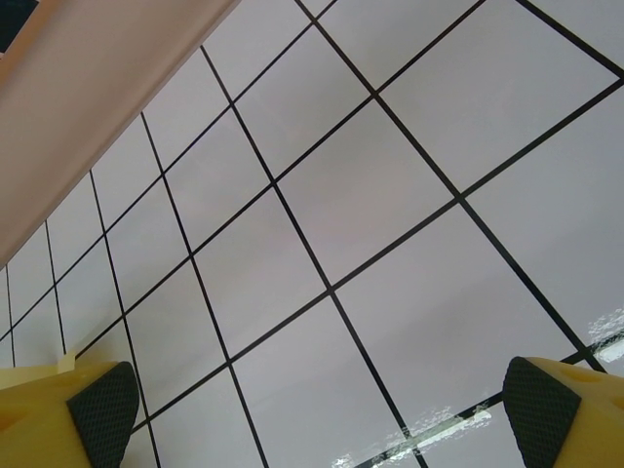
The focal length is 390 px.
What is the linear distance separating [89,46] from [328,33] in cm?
25.1

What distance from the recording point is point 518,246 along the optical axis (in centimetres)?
20.6

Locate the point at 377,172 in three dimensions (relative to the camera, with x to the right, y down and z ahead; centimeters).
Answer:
(4.5, -4.4, 25.9)

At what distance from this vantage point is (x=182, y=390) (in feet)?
1.006

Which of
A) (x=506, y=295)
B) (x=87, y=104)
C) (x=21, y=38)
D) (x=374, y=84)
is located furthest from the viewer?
(x=87, y=104)

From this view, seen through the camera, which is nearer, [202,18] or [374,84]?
[374,84]

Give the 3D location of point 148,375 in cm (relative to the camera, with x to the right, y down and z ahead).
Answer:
(-14.0, 11.9, 33.0)

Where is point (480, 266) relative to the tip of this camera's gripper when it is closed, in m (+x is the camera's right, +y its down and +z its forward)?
(0.092, -0.019, 0.121)

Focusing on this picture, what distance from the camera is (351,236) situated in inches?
10.20

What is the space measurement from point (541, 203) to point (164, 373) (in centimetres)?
30.3

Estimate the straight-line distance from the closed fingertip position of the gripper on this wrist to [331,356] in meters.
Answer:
0.160

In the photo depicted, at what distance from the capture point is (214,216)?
1.080 ft

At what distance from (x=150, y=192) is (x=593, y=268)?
363mm

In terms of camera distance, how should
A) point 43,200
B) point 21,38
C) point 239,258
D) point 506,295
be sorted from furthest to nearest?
1. point 43,200
2. point 21,38
3. point 239,258
4. point 506,295

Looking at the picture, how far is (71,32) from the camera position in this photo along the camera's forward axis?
0.369 m

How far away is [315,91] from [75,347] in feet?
1.144

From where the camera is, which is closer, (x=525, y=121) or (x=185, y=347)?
(x=525, y=121)

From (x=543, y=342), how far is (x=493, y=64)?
16.4cm

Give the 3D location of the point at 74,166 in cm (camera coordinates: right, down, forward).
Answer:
(-29.2, -8.9, 47.1)

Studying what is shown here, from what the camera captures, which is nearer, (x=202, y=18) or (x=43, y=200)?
(x=202, y=18)

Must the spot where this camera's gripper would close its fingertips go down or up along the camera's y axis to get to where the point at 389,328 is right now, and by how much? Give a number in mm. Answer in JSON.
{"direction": "down", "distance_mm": 20}

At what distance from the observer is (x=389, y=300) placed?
23.6cm

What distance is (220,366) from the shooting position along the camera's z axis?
0.292 meters

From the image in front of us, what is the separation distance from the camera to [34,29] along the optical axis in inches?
14.03

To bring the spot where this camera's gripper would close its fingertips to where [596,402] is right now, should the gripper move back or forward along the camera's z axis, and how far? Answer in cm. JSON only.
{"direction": "back", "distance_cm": 2.7}

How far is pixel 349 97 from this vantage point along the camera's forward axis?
0.933ft

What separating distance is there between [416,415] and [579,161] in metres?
0.162
